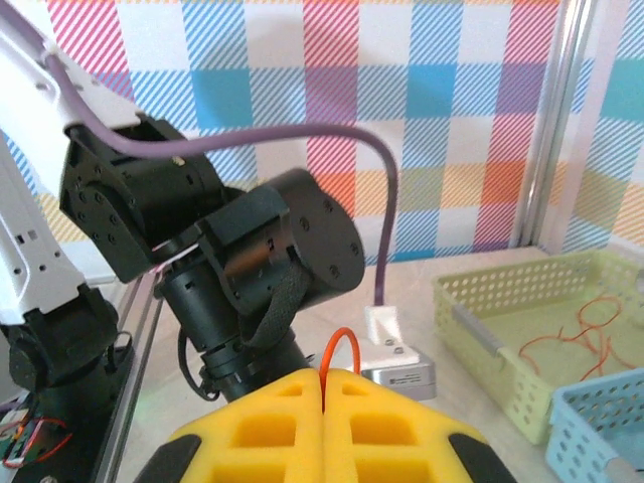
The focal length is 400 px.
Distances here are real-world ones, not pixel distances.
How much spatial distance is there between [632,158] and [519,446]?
490 millimetres

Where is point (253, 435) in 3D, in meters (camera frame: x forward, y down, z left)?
(0.073, 0.036, 0.012)

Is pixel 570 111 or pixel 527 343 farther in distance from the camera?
pixel 570 111

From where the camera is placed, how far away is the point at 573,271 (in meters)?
0.580

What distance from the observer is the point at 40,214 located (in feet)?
1.142

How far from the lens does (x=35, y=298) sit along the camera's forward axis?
1.110 feet

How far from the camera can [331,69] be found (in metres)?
0.628

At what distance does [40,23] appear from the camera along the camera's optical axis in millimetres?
531

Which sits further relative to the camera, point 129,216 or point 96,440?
point 96,440

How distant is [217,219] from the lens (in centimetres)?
20.2

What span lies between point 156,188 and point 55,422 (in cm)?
32.9

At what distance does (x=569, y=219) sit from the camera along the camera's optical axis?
0.736 metres

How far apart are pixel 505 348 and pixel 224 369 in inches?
11.47

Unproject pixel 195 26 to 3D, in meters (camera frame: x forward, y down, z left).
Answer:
(0.566, -0.312, 0.175)

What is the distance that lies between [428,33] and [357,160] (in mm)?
230

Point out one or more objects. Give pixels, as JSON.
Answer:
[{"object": "orange-red cable", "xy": [345, 331]}]

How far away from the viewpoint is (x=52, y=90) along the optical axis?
22.4cm
